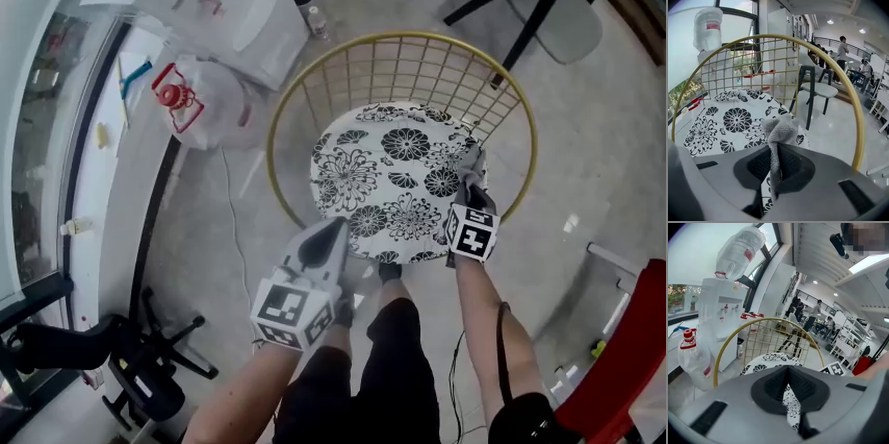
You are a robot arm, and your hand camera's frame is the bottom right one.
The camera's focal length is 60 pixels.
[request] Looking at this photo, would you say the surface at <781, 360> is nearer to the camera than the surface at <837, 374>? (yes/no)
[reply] no
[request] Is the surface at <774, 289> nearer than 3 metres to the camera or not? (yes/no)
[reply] yes
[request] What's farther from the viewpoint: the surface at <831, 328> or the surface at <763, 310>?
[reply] surface at <831, 328>
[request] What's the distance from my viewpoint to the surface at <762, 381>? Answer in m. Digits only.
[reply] 0.060
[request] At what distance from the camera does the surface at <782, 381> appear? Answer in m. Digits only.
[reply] 0.087
